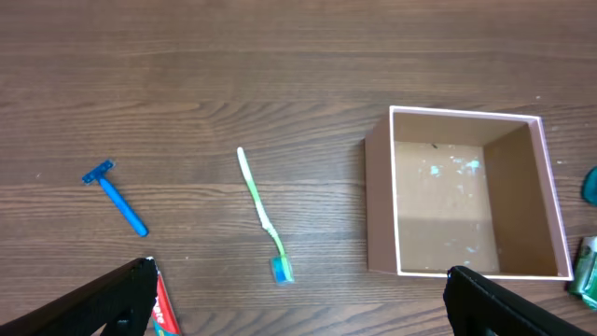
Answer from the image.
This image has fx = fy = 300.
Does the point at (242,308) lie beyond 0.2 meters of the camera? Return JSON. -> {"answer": true}
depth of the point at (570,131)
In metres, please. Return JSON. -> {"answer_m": 0.478}
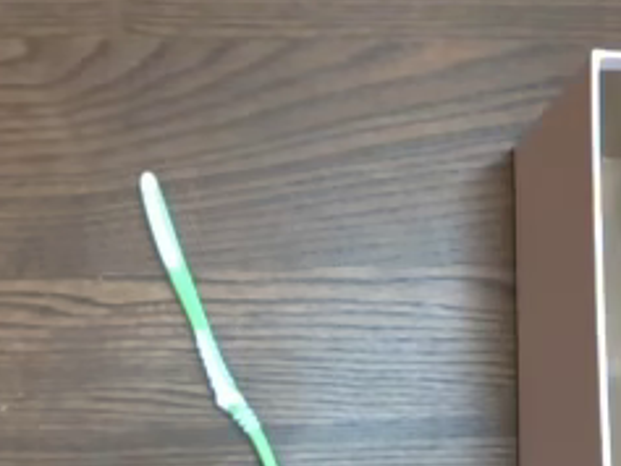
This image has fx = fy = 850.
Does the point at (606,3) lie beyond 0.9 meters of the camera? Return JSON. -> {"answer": false}
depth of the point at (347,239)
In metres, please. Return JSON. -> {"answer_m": 0.410}
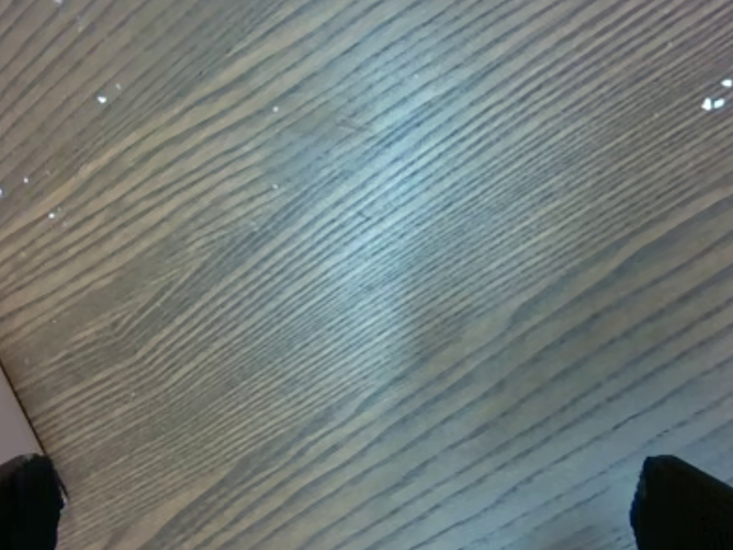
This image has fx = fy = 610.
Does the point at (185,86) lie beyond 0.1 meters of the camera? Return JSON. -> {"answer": true}
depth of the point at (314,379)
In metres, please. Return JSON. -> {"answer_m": 0.279}
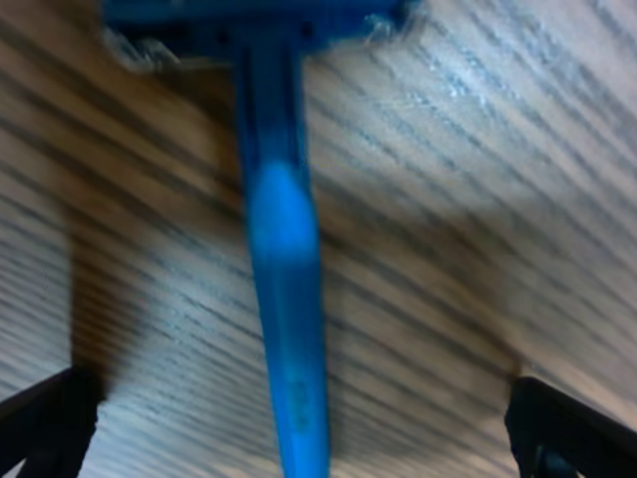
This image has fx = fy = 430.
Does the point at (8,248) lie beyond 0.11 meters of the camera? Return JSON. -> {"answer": false}
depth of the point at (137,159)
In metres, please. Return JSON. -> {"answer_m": 0.072}
